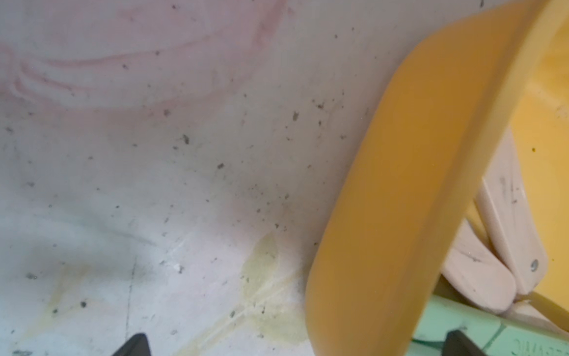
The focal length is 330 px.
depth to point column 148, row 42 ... 10 cm.
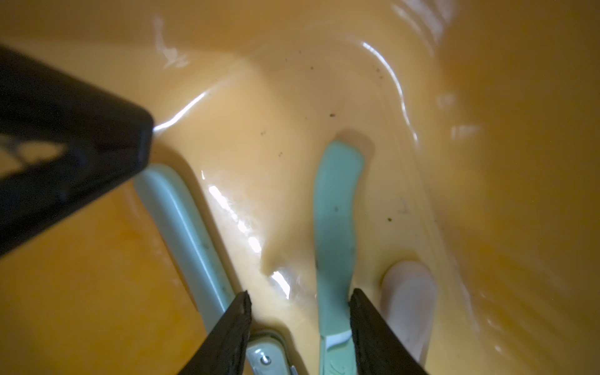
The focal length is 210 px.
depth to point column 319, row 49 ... 9 cm.
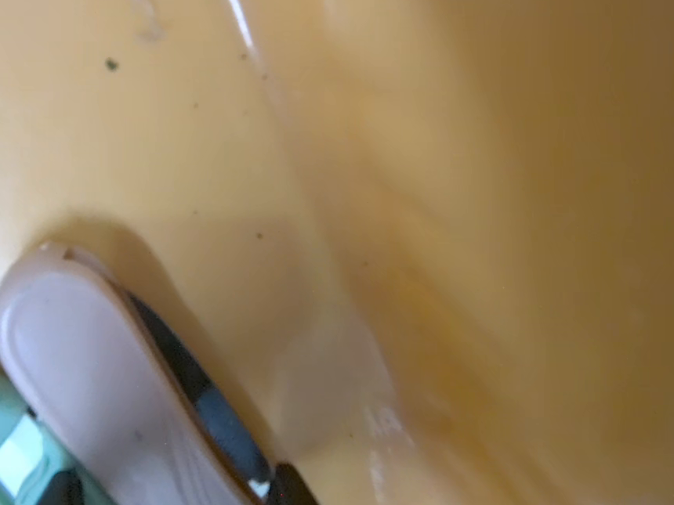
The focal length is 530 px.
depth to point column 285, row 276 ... 10 cm.
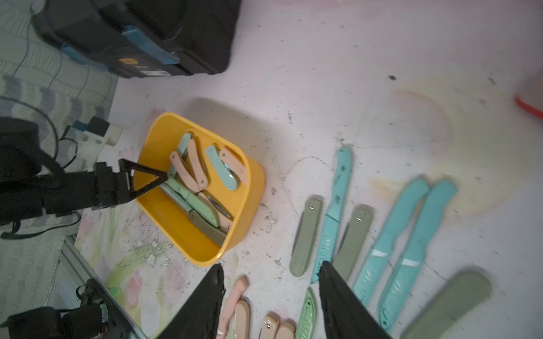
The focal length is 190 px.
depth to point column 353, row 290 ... 22 cm.
